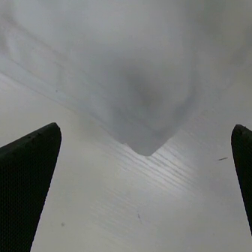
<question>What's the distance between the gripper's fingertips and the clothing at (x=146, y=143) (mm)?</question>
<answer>~99 mm</answer>
